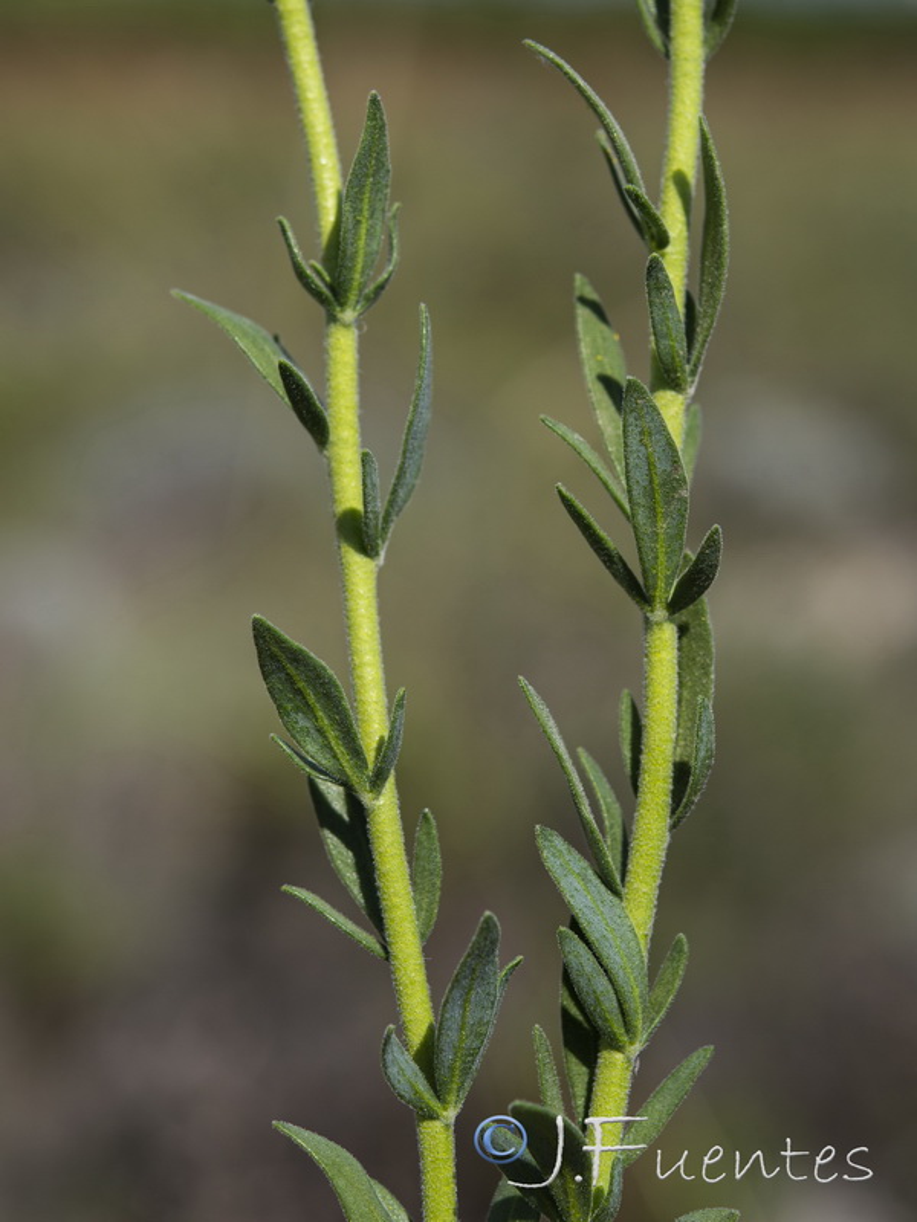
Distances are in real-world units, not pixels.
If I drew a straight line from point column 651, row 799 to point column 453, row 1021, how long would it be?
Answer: About 19 mm, straight-line.
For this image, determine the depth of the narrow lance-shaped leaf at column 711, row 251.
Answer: Its depth is about 124 mm.
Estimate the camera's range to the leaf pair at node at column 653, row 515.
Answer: It's about 121 mm away.
